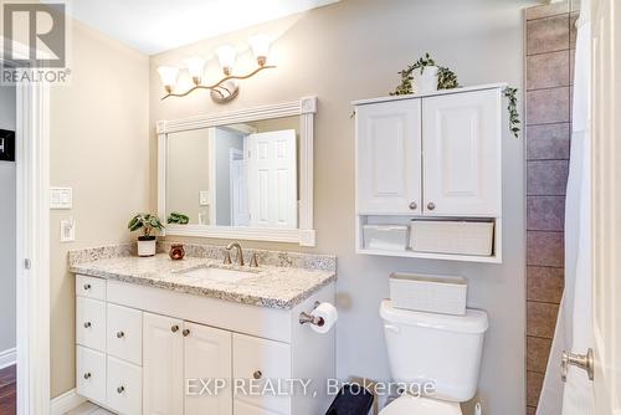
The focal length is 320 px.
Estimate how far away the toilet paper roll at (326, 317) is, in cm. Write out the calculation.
Endpoints: (323, 301), (323, 333)
True span ≈ 13.4 cm
Apparent span = 333 − 301 = 32 px
Distance = focal length × true span ÷ apparent span = 320 × 13.4 ÷ 32 = 134.0 cm
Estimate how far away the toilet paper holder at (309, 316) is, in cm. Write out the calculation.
Endpoints: (316, 300), (316, 325)
True span ≈ 10.4 cm
Apparent span = 325 − 300 = 25 px
Distance = focal length × true span ÷ apparent span = 320 × 10.4 ÷ 25 = 133.1 cm
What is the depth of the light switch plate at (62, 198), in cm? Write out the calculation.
Endpoints: (49, 198), (72, 198)
True span ≈ 13.0 cm
Apparent span = 72 − 49 = 23 px
Distance = focal length × true span ÷ apparent span = 320 × 13.0 ÷ 23 = 180.9 cm
